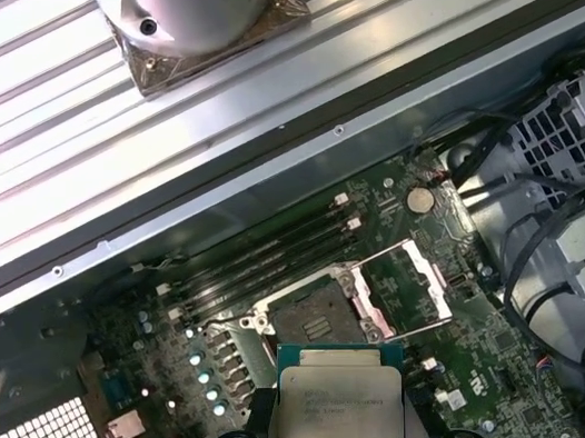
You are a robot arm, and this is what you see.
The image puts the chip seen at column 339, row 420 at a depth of 15 centimetres.
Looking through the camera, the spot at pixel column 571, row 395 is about 32 centimetres away.
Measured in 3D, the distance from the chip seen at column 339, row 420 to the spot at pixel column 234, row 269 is 20 centimetres.
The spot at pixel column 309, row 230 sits 34 centimetres from the camera.
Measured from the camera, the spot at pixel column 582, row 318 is 33 centimetres away.
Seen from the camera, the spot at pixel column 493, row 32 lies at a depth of 19 centimetres.
